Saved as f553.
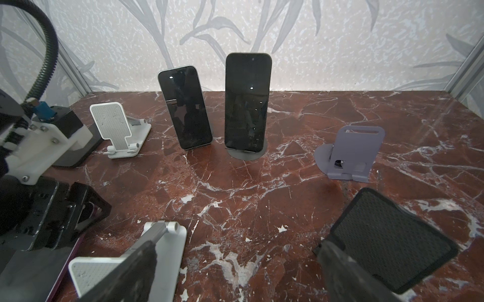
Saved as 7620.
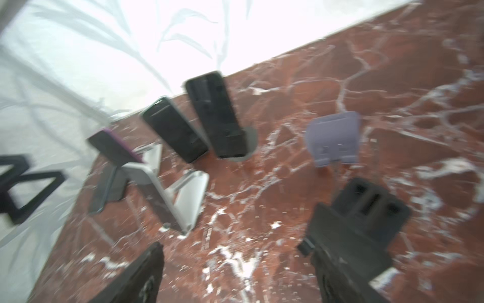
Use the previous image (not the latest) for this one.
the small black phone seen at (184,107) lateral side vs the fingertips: left
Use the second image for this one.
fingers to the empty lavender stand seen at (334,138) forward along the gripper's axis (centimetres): 15.9
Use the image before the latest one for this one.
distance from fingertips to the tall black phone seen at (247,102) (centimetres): 22.2
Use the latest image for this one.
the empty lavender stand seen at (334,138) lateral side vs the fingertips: right
